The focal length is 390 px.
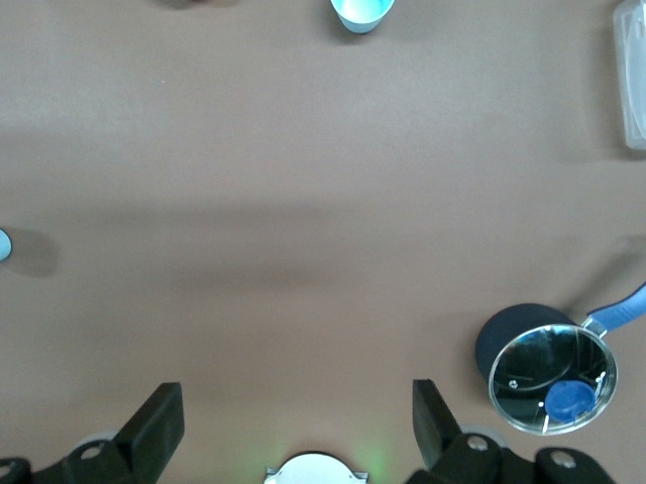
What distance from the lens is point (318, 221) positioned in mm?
585

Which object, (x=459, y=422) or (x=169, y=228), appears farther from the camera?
(x=459, y=422)

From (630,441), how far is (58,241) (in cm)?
98.8

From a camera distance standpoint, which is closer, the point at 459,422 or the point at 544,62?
the point at 544,62

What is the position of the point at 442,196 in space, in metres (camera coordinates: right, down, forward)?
(0.169, -0.069, 0.564)

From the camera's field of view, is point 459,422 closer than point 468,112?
No

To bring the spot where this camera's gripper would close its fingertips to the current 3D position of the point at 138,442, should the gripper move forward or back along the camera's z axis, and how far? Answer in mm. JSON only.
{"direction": "back", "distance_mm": 49}

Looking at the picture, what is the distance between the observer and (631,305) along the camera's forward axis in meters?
0.509

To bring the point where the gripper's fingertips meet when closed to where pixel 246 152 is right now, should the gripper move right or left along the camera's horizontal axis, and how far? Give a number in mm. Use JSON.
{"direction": "left", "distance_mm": 104}

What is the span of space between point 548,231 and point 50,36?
0.764 m

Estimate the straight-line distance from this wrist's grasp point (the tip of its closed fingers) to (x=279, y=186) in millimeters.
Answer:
441

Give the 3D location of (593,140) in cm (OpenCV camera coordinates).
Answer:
(36.7, -14.1, 53.0)

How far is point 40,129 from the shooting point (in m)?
0.580

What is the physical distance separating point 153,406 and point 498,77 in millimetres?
560

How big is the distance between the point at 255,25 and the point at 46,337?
0.615 meters

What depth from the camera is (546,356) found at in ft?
1.824

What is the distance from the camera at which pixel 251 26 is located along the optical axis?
1.727ft

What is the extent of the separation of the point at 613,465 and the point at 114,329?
87.0 centimetres

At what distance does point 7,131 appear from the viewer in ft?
1.915

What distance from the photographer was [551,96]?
52.1cm

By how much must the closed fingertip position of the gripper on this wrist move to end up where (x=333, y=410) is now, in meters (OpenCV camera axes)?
(0.025, 0.226, 0.500)

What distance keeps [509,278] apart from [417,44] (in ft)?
1.184

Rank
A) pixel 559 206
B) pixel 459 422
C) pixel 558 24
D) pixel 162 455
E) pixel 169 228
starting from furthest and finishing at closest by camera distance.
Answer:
1. pixel 459 422
2. pixel 169 228
3. pixel 559 206
4. pixel 558 24
5. pixel 162 455

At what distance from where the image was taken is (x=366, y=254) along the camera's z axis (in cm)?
59.2

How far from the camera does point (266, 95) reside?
0.546m

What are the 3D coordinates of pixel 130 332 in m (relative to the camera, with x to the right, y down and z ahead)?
(-0.328, 0.149, 0.654)

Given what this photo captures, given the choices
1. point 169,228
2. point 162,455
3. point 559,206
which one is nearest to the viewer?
point 162,455
